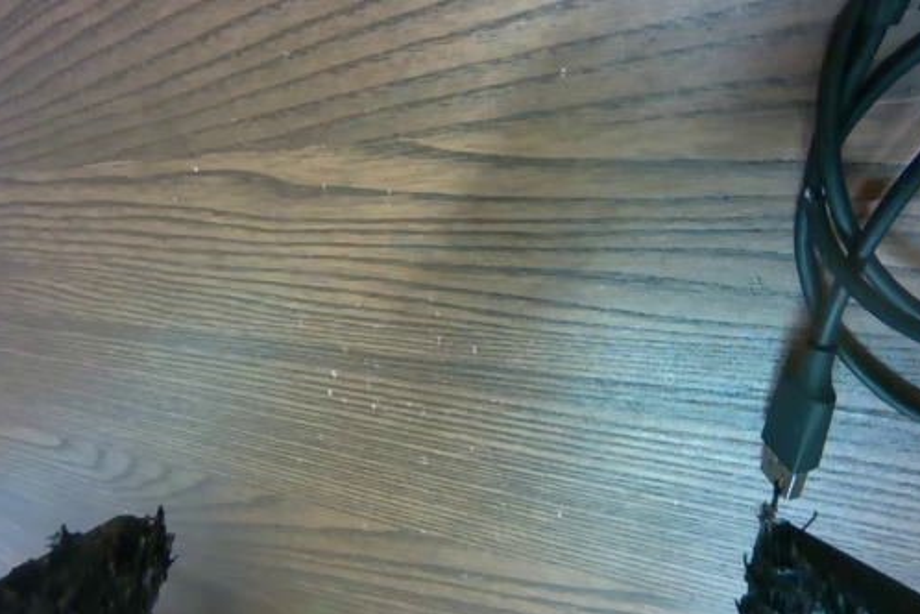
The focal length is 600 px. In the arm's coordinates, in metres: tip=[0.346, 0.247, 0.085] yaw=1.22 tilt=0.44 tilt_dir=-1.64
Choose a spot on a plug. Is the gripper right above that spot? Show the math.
Plug: at (797, 422)
Spot straight below the gripper: (599, 300)
Gap right in the picture: about 0.054 m
Gap up in the picture: about -0.016 m
Picture right, in the arm's axes = (cos(yaw), sin(yaw)) = (cos(1.22), sin(1.22)) = (0.344, 0.939)
Picture up, in the arm's axes = (-sin(yaw), cos(yaw)) = (-0.939, 0.344)
Move = gap right * picture right + gap up * picture up = 0.054 * (0.344, 0.939) + (-0.016) * (-0.939, 0.344) = (0.034, 0.045) m
Goal = tip + move = (0.346, 0.247) + (0.034, 0.045) = (0.380, 0.292) m
Distance to move = sqrt(0.034^2 + 0.045^2) = 0.056 m
Lined up (within 0.02 m)? 0.056 >= 0.02, so no
